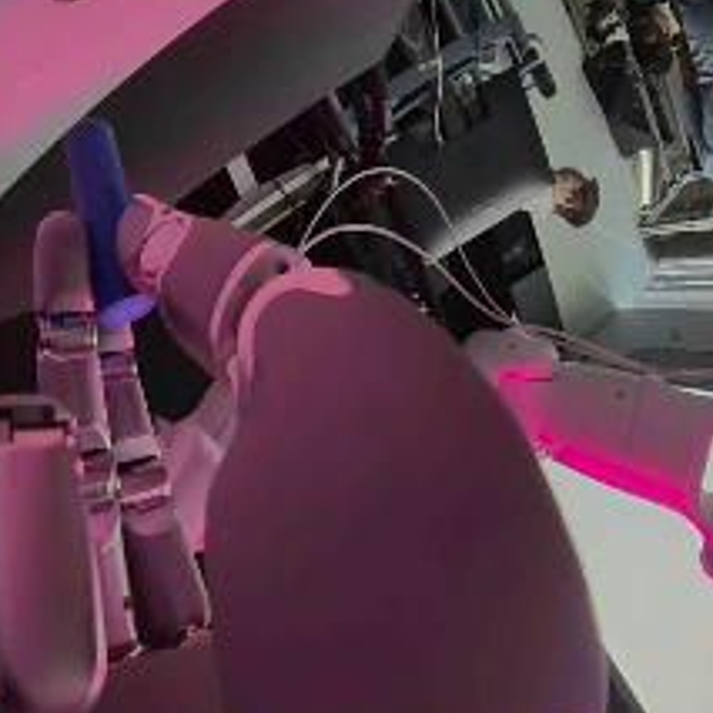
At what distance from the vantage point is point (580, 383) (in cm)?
44.8

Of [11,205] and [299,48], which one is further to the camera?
[299,48]

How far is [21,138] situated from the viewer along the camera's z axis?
0.175 meters

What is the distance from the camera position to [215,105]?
365 mm

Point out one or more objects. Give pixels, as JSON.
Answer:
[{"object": "slim blue peg", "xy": [95, 219]}]

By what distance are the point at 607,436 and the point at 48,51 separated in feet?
1.599

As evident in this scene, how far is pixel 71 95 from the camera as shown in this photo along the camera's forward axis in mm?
180

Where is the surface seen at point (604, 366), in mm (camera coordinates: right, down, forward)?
(259, 6, 447)

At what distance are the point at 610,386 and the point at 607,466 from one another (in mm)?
61

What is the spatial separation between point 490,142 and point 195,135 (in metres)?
1.269

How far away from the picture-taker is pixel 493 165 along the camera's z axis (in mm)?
1458

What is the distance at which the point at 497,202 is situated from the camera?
1481mm

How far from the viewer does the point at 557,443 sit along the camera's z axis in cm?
46.2

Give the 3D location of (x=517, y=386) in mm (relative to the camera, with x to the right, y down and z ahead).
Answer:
(172, 24, 477)

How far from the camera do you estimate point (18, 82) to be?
136mm

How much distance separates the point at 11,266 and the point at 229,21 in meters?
0.276
